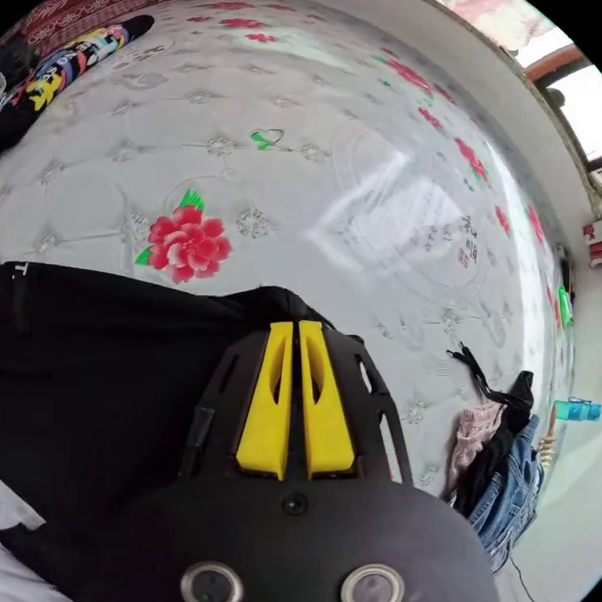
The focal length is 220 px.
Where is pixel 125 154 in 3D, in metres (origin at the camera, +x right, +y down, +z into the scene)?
(-0.173, -0.157, 0.163)

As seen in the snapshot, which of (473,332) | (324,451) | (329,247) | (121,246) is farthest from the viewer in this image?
(473,332)

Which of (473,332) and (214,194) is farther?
(473,332)

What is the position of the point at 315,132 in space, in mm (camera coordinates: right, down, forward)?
(20, -206, 237)

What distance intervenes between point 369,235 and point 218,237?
14.8 cm

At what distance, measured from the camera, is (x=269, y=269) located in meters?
0.187

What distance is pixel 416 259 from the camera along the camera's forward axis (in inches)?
9.73

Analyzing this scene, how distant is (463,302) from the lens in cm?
26.8

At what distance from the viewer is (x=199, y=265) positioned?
16.9cm

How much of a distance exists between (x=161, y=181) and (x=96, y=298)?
119 mm

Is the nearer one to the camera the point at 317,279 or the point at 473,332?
the point at 317,279

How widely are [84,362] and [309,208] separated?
0.794 ft

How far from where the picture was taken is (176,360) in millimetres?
154

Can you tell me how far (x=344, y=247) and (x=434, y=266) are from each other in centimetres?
13.2

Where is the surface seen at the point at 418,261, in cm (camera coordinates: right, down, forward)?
(13.9, -4.9, 24.8)

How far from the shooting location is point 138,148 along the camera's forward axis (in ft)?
0.551

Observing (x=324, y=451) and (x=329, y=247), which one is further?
(x=329, y=247)

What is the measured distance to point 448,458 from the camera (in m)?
0.218

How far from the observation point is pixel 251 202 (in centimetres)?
19.3

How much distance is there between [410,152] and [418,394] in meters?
0.347

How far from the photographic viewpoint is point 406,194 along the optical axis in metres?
0.265

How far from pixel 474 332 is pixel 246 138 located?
0.375 meters

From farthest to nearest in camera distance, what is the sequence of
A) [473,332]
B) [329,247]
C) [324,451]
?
[473,332] > [329,247] > [324,451]
